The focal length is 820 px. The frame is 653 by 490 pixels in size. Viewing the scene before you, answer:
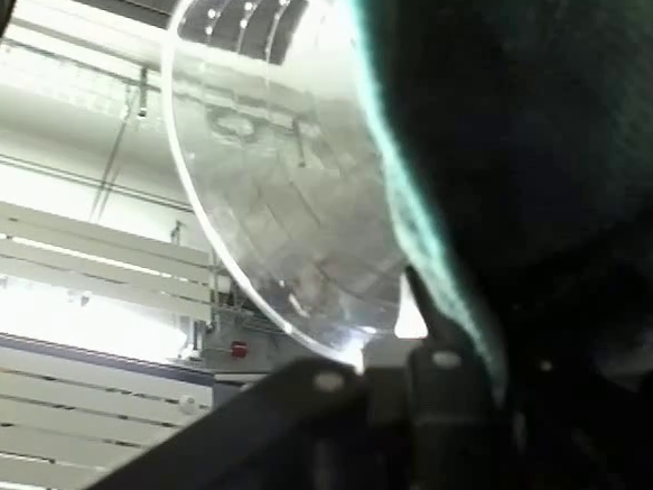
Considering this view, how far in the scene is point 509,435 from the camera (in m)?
0.10

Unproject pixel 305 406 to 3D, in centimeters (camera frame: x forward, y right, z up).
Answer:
(11.2, -0.3, -2.2)

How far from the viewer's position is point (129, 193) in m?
4.76

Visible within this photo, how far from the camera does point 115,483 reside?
0.314 ft

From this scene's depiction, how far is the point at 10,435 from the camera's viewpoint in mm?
3374

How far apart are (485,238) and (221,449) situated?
0.229 ft

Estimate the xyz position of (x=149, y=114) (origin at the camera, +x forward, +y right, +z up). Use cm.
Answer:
(455.9, -99.3, 73.0)

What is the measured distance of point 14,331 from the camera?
155.77 inches

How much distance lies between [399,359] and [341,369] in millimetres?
16

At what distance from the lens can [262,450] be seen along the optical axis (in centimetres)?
10.2

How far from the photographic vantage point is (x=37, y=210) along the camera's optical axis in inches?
178.26

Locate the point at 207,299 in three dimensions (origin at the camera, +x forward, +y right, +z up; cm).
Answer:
(463.3, -67.4, -31.0)

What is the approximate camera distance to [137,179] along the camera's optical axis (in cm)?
474.9

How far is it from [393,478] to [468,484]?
3.4 cm

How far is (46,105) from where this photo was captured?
4.44 m
